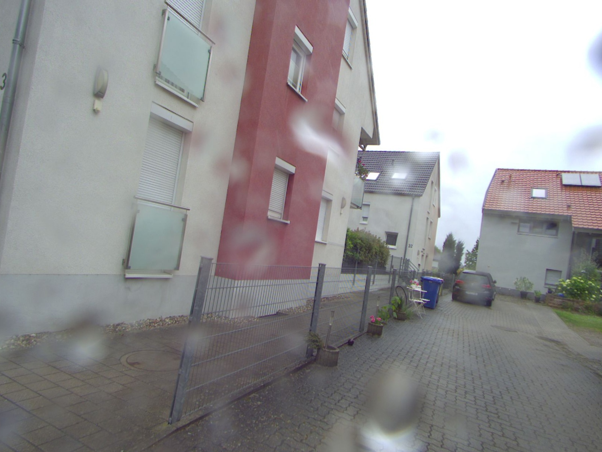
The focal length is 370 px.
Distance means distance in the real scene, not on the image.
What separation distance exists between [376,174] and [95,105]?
2514cm

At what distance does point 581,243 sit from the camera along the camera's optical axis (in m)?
23.5

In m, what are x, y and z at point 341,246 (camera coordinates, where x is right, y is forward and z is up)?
(1.42, 13.12, -0.70)

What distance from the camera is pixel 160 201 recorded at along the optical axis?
20.3ft

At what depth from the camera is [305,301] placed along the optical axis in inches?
387

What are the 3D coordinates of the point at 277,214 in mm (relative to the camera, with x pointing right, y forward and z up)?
(-544, 8521, 250)

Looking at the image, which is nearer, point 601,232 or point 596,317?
point 596,317

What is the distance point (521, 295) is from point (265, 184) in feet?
81.0

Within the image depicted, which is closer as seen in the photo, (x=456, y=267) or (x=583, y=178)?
(x=583, y=178)

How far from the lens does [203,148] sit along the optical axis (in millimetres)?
6705

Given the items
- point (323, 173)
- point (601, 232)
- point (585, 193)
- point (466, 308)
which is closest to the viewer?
point (323, 173)

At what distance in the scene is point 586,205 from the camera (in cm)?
2495

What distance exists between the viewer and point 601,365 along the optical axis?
26.5ft

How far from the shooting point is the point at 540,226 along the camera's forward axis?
28.2 meters

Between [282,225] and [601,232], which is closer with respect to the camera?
[282,225]

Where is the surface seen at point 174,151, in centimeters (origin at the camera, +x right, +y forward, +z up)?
(-214, 637, 121)

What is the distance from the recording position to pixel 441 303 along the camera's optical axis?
15909mm

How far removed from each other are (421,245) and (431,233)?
14.4 ft

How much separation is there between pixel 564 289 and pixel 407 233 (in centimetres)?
928

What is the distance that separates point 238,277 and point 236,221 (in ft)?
3.43

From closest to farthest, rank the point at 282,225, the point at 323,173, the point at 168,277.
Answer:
1. the point at 168,277
2. the point at 282,225
3. the point at 323,173

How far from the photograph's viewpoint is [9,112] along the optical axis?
168 inches

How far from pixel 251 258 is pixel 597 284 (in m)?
21.5
